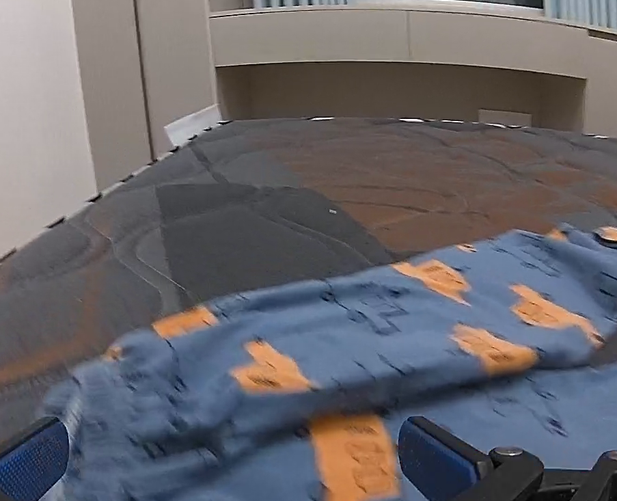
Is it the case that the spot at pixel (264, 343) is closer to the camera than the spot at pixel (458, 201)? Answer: yep
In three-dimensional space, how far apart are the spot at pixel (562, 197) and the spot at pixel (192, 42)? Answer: Looks like 1448 mm.
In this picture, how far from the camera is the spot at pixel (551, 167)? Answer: Maybe 837 mm.
